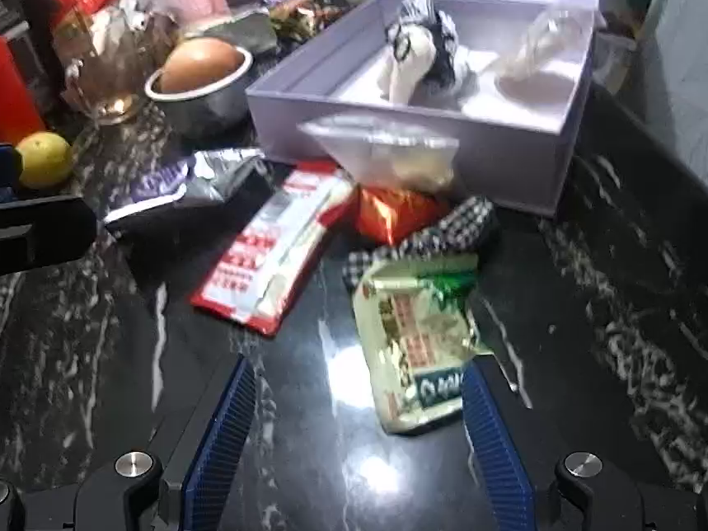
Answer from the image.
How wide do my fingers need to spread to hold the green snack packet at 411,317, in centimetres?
approx. 5.2 centimetres
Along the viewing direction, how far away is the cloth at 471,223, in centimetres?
approx. 27.2 centimetres
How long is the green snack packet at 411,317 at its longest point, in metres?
approx. 0.079 metres
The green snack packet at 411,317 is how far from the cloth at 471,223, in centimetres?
approx. 7.0 centimetres
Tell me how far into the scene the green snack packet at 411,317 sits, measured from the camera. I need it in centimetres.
approx. 23.1 centimetres
